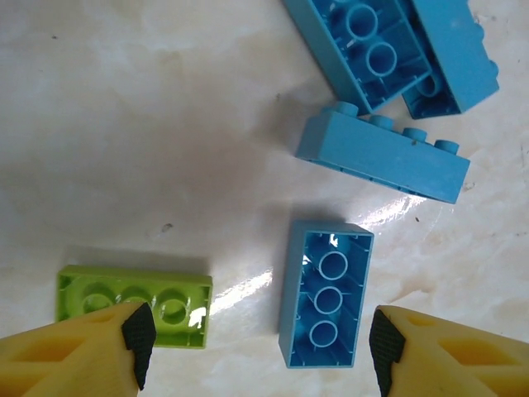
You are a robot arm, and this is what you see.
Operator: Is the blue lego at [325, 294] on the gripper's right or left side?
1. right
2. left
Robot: 1. right
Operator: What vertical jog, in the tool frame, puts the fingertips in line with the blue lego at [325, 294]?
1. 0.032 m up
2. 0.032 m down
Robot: 2. 0.032 m down
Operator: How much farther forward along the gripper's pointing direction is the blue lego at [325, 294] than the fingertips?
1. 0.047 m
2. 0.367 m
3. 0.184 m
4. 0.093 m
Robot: 1. 0.047 m
